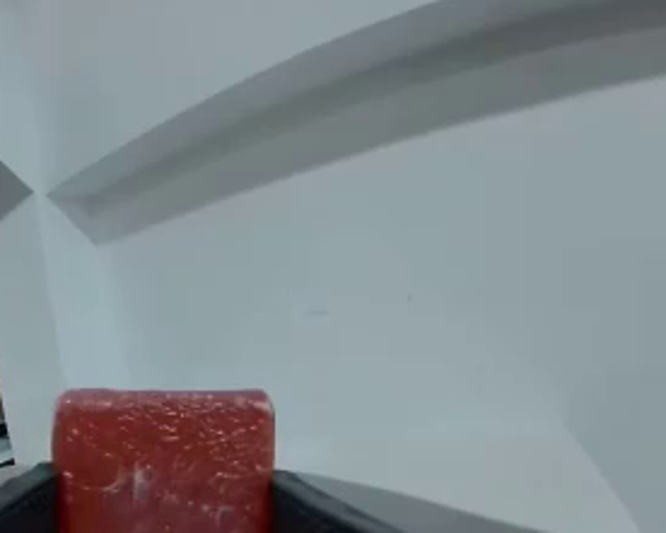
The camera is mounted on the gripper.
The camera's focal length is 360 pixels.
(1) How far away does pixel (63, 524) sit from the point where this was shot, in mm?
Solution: 73 millimetres.
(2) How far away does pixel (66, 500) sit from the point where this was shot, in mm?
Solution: 74 millimetres.
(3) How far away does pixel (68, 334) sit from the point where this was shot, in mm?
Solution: 712 millimetres.
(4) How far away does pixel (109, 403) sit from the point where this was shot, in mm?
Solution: 88 millimetres.
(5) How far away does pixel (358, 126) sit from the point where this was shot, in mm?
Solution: 726 millimetres.
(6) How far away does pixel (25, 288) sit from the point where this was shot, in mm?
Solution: 707 millimetres.
